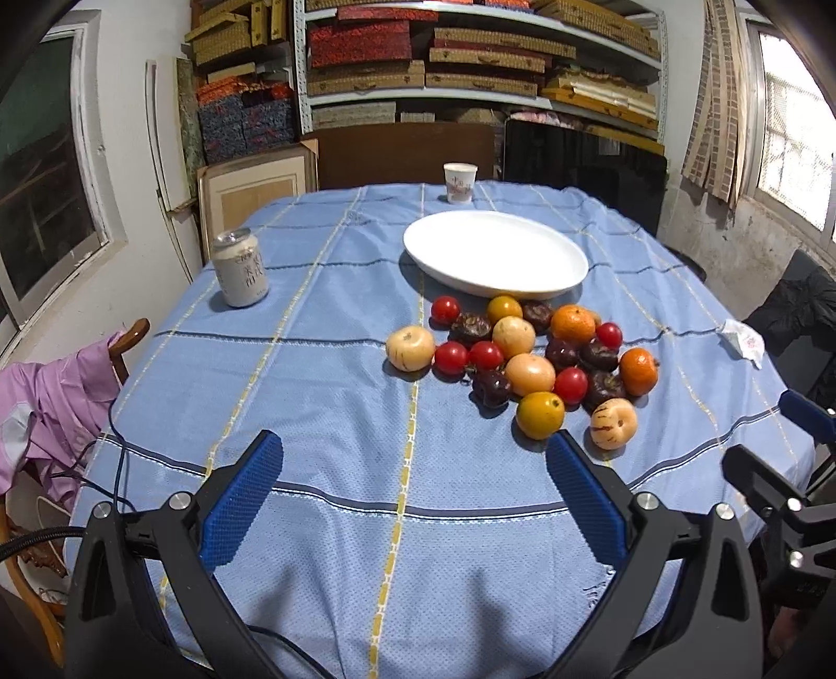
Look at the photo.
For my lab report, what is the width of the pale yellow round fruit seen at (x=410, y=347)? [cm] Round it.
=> Approximately 4 cm.
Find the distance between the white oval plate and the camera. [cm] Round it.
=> Roughly 45 cm from the viewpoint.
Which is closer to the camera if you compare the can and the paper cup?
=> It's the can.
